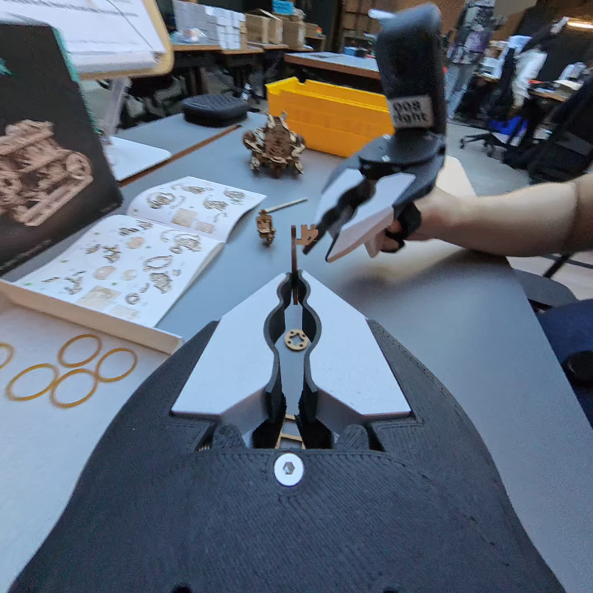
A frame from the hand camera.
> Would you say the larger model at pixel (x=274, y=146) or the thin wooden strip at pixel (x=293, y=253) is farther from the camera?
larger model
> How far into the scene is the yellow bin at pixel (x=327, y=119), counting from the camera? Use centimetres.
53.9
> How far into the scene is the dowel at pixel (x=285, y=205), counting from the camera? Use centimetres.
39.3
> Say the depth of pixel (x=574, y=581). Use centimetres.
14.0
